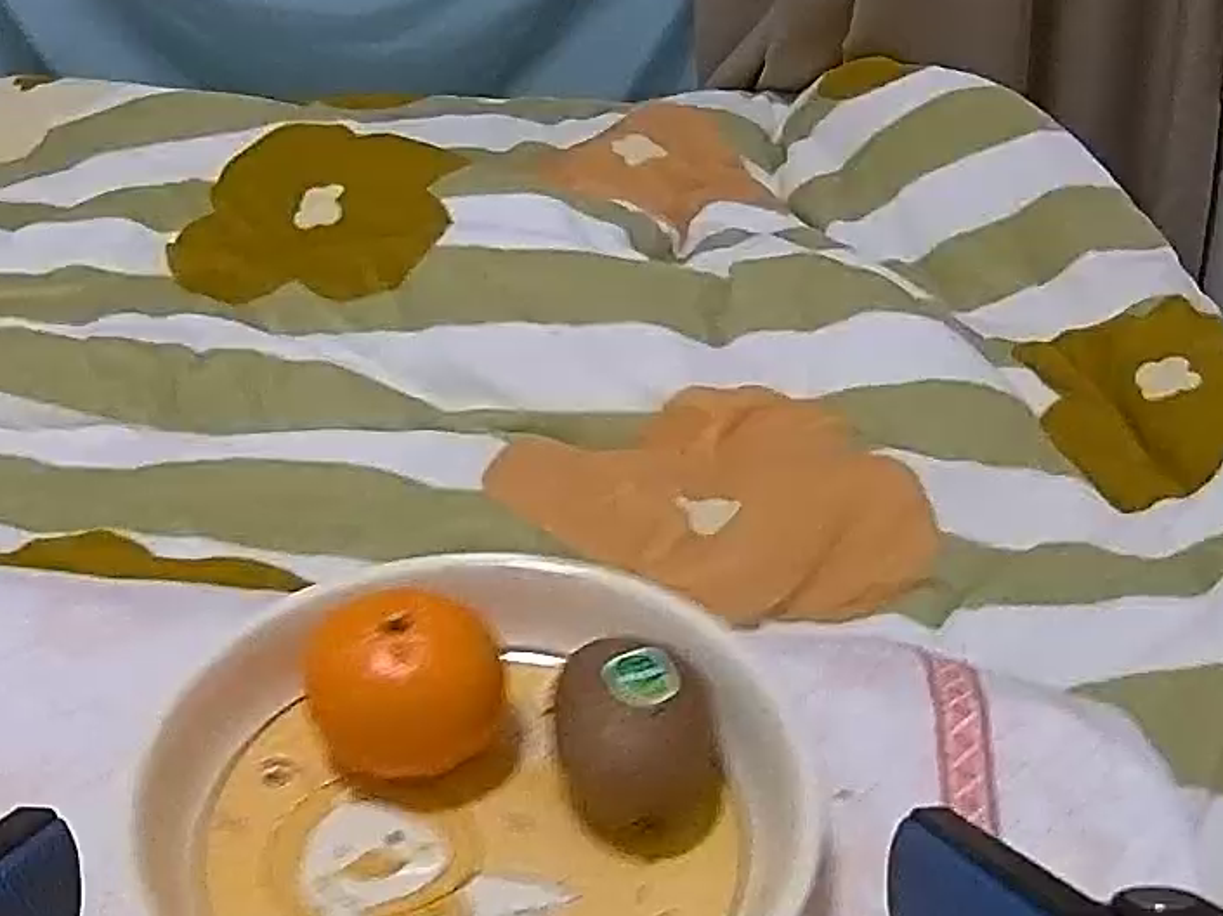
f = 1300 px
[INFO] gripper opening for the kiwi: 5 cm.
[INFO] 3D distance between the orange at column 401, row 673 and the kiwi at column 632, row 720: 7 cm.
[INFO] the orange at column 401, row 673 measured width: 6 cm.
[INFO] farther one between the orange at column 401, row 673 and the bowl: The bowl.
